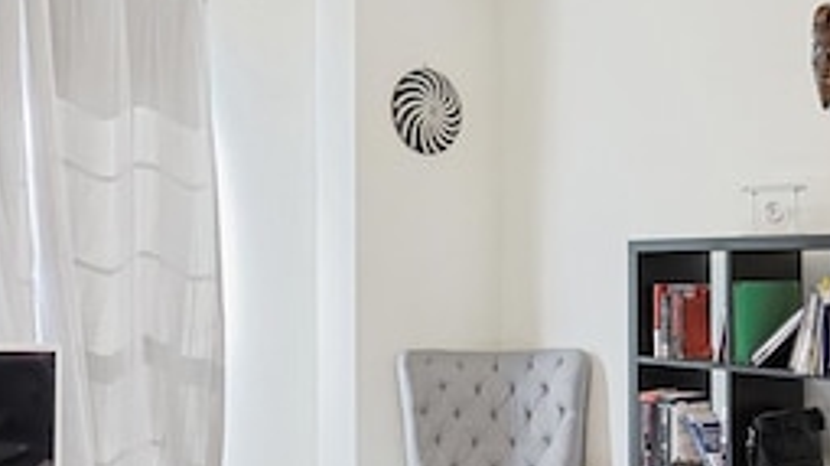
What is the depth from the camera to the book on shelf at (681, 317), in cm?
312.1
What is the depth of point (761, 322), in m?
2.928
